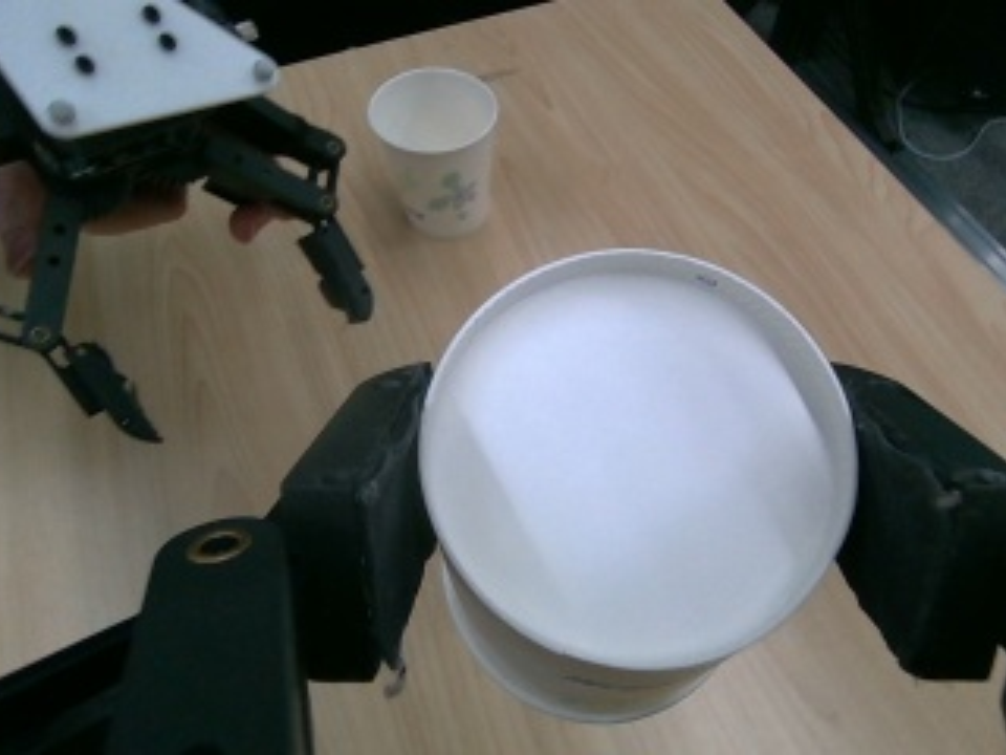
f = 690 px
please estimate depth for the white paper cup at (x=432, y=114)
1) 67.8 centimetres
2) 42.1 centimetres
2
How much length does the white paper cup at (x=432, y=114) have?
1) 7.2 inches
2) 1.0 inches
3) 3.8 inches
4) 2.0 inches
3
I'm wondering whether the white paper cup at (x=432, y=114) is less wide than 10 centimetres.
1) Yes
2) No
1
